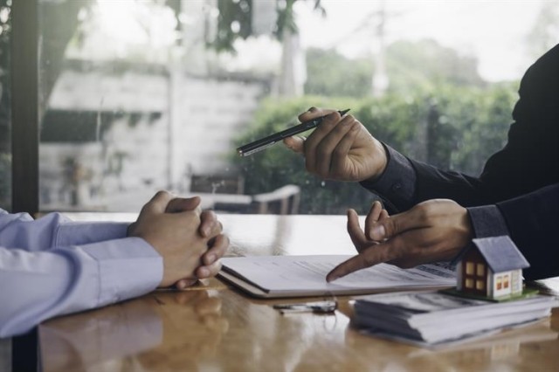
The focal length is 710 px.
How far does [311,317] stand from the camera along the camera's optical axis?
2.89 ft

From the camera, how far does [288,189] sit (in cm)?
404

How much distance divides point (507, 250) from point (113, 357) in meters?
0.49

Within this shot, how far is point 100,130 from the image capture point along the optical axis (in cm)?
371

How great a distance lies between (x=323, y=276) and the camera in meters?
1.12

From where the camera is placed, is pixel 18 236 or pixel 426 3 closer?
pixel 18 236

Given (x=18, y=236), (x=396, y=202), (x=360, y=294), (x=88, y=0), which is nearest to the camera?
(x=360, y=294)

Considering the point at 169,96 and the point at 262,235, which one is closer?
the point at 262,235

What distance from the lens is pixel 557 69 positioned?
1690 mm

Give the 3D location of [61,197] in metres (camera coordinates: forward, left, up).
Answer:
(3.72, 1.14, -0.06)

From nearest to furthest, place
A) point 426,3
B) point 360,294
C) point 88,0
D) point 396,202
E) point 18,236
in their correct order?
1. point 360,294
2. point 18,236
3. point 396,202
4. point 88,0
5. point 426,3

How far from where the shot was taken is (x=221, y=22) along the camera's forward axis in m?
3.94

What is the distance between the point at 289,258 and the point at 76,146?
2640 millimetres

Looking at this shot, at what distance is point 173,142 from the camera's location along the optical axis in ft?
13.0

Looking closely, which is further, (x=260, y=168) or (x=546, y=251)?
(x=260, y=168)

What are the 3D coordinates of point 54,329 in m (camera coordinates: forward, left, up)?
(0.81, 0.26, -0.16)

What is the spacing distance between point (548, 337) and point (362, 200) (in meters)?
3.34

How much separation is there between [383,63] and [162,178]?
4.94 feet

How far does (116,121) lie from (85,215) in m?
1.65

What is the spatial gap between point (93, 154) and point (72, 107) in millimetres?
268

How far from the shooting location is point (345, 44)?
13.8 ft

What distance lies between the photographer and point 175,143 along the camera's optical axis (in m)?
3.96

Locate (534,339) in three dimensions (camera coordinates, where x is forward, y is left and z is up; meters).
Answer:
(0.82, -0.30, -0.18)
